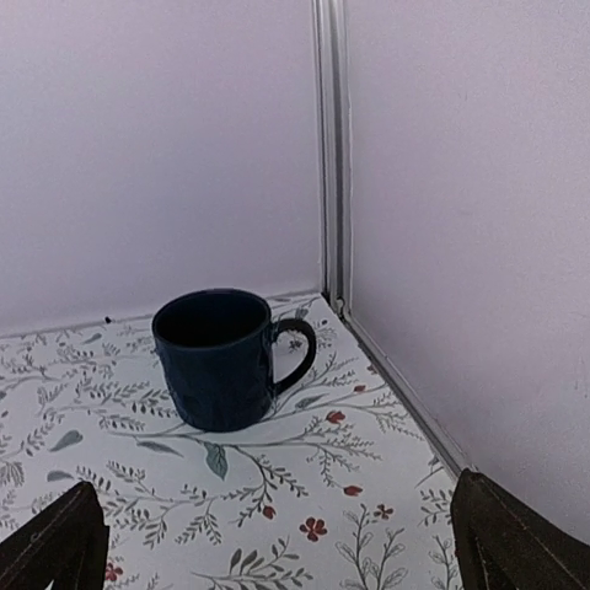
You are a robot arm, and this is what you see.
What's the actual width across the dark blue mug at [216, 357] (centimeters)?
It's about 11.4 cm across.

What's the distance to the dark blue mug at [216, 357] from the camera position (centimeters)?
Around 27.2 cm.

